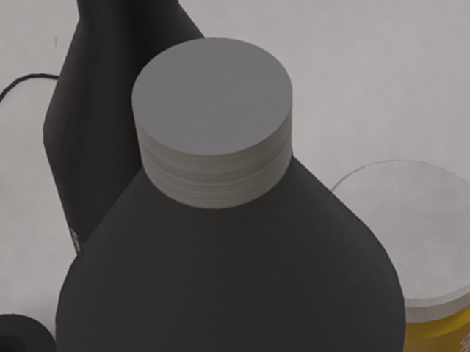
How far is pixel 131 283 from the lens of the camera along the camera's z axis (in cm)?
19.9

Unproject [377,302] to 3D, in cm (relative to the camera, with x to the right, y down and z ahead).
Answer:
(3.3, 2.9, 21.8)

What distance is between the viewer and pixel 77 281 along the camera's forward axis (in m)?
0.224

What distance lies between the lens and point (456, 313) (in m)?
0.340

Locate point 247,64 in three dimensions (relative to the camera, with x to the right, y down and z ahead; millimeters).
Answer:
(2, -21, 179)

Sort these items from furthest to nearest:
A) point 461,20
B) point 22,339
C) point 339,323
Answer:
point 461,20 → point 22,339 → point 339,323

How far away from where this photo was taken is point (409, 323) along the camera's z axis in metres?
0.338

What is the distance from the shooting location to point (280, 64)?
178mm

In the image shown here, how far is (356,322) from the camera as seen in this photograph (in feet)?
0.688

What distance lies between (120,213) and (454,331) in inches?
7.00

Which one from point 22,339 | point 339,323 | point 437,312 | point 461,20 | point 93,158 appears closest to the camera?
point 339,323

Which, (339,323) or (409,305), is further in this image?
(409,305)

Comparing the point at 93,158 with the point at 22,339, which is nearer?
the point at 93,158

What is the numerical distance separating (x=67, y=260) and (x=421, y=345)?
0.803ft

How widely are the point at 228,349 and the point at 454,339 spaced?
0.575 feet

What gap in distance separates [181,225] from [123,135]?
12.4 cm

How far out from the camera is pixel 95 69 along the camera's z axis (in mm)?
295

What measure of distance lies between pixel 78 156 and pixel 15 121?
0.961ft

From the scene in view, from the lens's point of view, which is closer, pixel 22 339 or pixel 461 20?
pixel 22 339

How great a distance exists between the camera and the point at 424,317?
0.332m

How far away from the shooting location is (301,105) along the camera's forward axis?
59.2 cm

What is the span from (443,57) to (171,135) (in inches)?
18.67

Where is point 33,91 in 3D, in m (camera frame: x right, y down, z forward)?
(-0.131, -0.055, 0.608)
